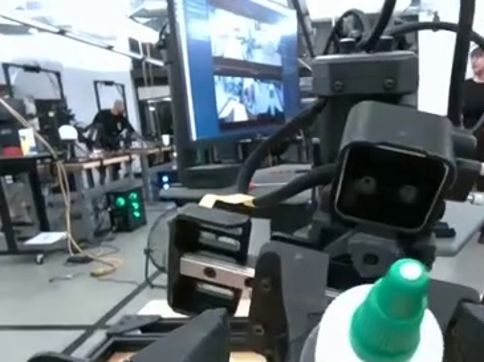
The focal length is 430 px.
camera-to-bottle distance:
97mm
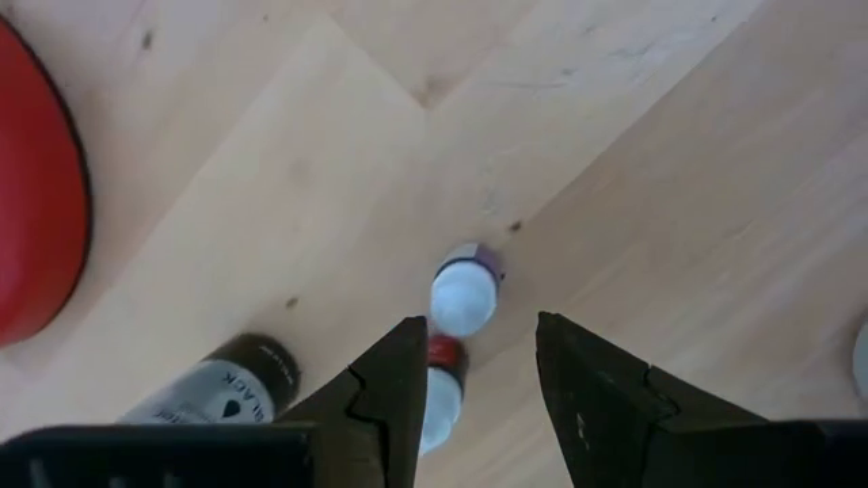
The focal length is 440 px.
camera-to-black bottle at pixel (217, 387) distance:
131mm
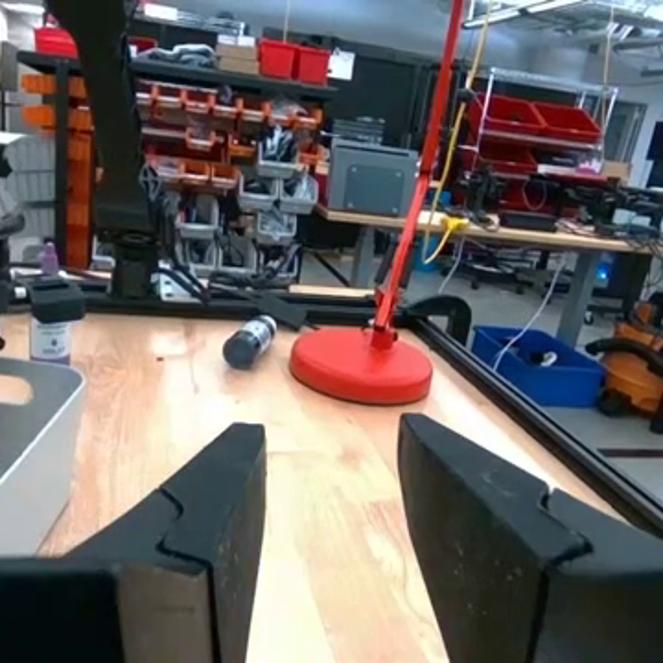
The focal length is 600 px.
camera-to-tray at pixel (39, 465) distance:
298mm
